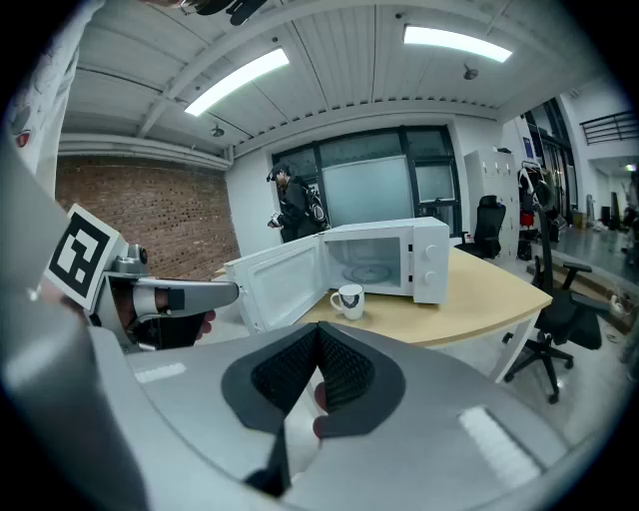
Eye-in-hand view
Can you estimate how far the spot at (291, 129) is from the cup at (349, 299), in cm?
It's about 298.8 cm.
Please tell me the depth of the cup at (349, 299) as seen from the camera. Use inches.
Roughly 16.2 in from the viewpoint.
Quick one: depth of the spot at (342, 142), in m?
Around 2.440 m.
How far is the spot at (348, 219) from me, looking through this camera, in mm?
That's 2745 mm.
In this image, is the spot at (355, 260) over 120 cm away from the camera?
No.
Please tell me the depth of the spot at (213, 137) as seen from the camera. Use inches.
Close to 77.1 in.
